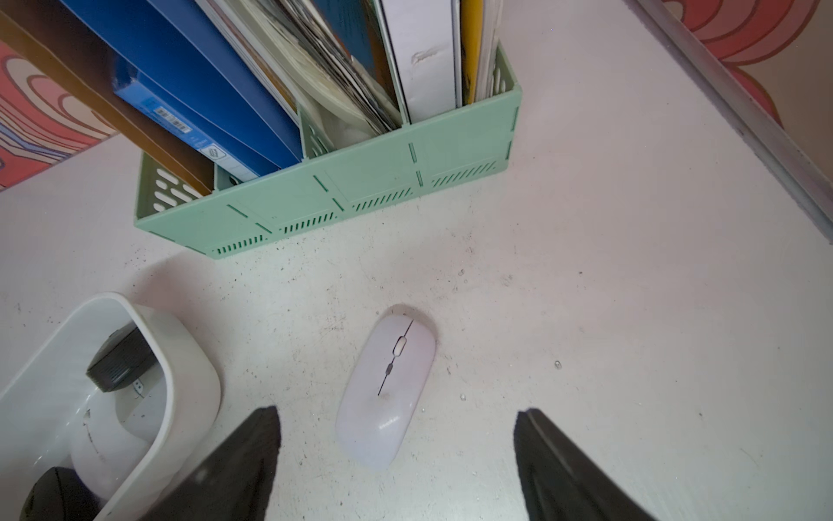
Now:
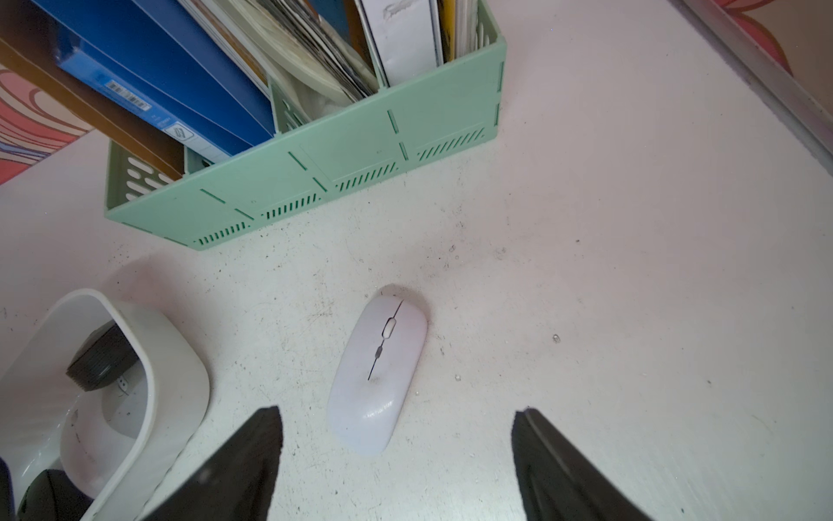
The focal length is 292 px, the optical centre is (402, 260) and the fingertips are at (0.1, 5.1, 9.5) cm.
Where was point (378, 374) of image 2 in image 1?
[387, 390]
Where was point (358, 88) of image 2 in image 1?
[381, 120]
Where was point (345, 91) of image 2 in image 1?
[368, 121]
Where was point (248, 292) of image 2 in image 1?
[262, 302]
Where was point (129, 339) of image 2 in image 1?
[150, 345]
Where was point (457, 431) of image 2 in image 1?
[461, 449]
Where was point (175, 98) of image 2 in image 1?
[214, 123]
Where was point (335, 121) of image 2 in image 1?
[360, 150]
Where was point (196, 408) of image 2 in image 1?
[207, 413]
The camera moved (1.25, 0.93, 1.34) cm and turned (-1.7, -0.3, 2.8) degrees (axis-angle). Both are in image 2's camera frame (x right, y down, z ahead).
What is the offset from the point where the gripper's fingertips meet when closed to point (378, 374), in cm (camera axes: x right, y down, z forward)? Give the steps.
Match in image 1: (387, 390)
Lens distortion: small
Corrected for the turn = (387, 390) rotated by (1.7, 0.3, -2.8) degrees = (395, 380)
Disparity in x = 395 − 378 = 17 px
Pixels from centre = 395 − 402 = -7 px
Depth = (focal length × move right − pixels from centre × move ahead) / disparity = (292 × 1.25 − (-7) × 1.34) / 17 = (365 − (-9.38)) / 17 = 374.38 / 17 = 22.0 cm
Right of the camera ≈ -1.8 cm
Down from the camera ≈ 8.1 cm
Offset = (right, down, depth) − fingertips = (-1.8, 8.1, 22.0) − (0.1, 5.1, 9.5) = (-1.9, 3.0, 12.5) cm
Would the fingertips close on that exact spot? no
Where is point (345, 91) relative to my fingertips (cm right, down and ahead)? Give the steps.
Match in image 1: (368, 121)
Lens distortion: small
Corrected for the turn = (368, 121) rotated by (1.7, 0.3, -2.8) degrees = (362, 112)
Disparity in y = 112 − 91 = 21 px
Pixels from centre = 112 − 260 = -148 px
Depth = (focal length × move down − pixels from centre × move ahead) / disparity = (292 × 0.93 − (-148) × 1.34) / 21 = (271.56 − (-198.32)) / 21 = 469.88 / 21 = 22.4 cm
Right of the camera ≈ -4.4 cm
Down from the camera ≈ -12.1 cm
Offset = (right, down, depth) − fingertips = (-4.4, -12.1, 22.4) − (0.1, 5.1, 9.5) = (-4.5, -17.2, 12.9) cm
Would the fingertips close on that exact spot? no
